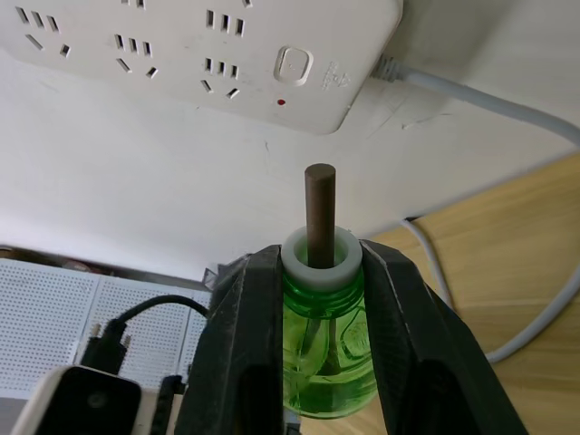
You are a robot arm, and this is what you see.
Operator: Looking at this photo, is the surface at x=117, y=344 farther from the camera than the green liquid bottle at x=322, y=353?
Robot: yes
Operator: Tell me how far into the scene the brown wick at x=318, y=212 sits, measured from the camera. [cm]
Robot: approx. 8.5cm
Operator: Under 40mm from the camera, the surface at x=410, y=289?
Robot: no
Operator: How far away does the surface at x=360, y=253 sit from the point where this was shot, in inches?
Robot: approx. 3.6in
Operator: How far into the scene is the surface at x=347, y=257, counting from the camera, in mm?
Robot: approx. 90mm
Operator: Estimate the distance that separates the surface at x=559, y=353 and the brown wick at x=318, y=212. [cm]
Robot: approx. 23.5cm
